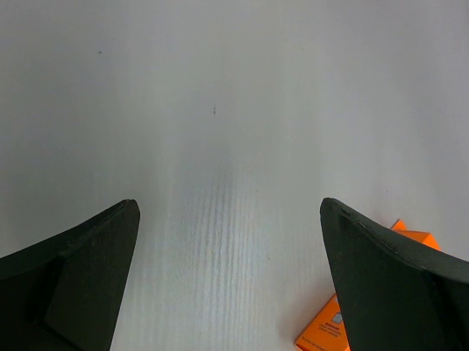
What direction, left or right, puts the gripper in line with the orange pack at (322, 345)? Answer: Right, no doubt.
